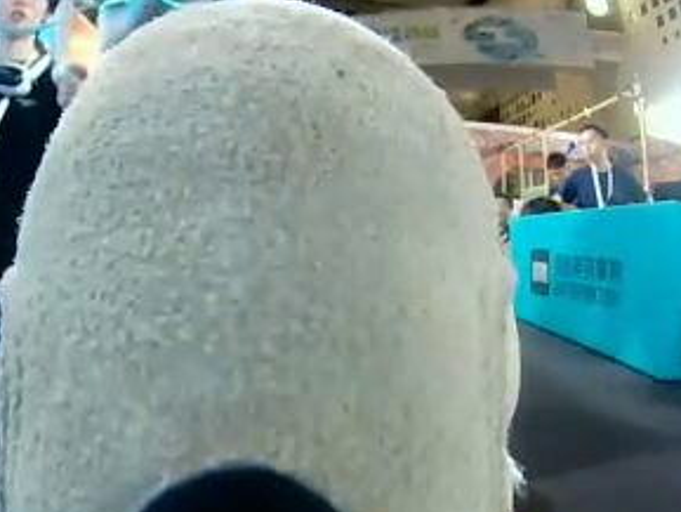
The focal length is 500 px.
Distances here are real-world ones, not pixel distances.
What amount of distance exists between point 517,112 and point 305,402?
7.180m

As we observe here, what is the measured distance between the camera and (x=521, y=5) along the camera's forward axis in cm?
568.9

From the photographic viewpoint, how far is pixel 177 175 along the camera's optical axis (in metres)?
0.051

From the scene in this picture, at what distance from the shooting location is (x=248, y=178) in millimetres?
51

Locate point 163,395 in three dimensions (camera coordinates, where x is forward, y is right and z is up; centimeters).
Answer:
(4.5, -1.7, -1.3)

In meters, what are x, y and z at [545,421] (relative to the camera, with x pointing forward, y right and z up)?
(0.267, 0.125, -0.093)

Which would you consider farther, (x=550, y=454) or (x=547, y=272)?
(x=547, y=272)

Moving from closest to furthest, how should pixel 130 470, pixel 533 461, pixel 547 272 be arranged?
1. pixel 130 470
2. pixel 533 461
3. pixel 547 272

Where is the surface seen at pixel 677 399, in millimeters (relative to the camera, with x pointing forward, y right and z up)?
(288, 248, -90)

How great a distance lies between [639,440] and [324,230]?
0.266 metres

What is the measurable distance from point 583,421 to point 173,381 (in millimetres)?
285

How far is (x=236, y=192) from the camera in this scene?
5.1cm

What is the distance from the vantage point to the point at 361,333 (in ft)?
0.163

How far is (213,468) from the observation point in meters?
0.043

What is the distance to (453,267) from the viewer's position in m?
0.057

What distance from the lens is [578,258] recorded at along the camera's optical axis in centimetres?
48.5

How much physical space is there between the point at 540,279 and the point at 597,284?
13.3 cm

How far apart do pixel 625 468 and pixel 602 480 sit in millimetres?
21

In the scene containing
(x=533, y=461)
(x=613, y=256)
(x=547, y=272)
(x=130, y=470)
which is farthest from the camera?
(x=547, y=272)

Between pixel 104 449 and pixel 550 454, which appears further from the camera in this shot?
pixel 550 454

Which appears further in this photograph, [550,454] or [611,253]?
[611,253]

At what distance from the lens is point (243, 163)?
0.170 feet

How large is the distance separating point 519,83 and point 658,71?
6.494 ft
